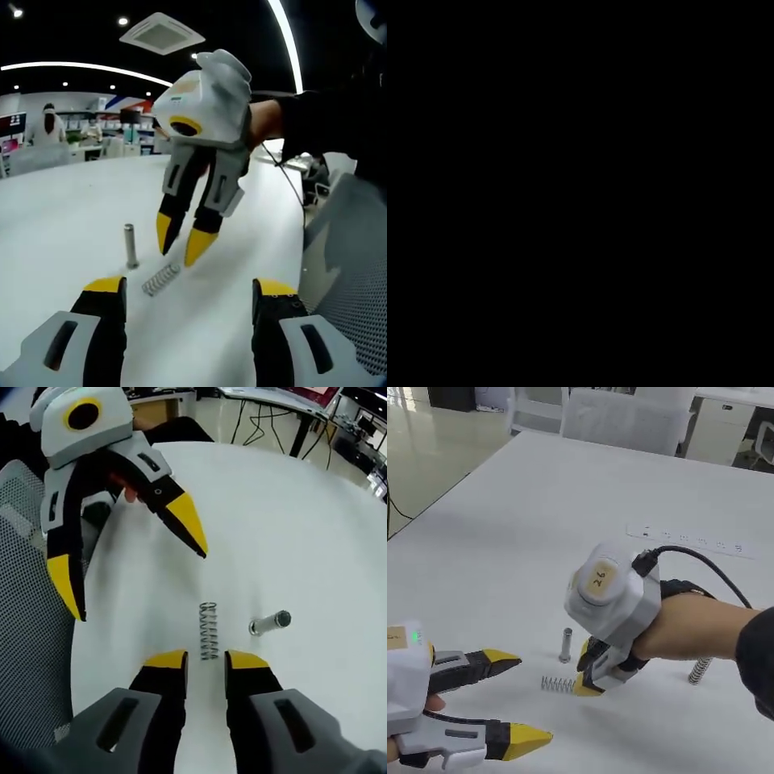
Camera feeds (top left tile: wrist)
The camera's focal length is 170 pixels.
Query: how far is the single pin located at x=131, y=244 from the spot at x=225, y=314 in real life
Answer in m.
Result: Looks like 0.128 m.
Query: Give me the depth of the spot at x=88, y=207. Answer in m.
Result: 0.342 m from the camera.
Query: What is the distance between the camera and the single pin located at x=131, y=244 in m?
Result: Depth: 0.181 m.
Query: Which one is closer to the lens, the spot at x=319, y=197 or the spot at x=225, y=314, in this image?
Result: The closer one is the spot at x=225, y=314.
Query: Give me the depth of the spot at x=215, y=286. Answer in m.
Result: Estimated at 0.175 m.
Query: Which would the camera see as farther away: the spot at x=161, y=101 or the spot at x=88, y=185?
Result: The spot at x=88, y=185, I'd say.
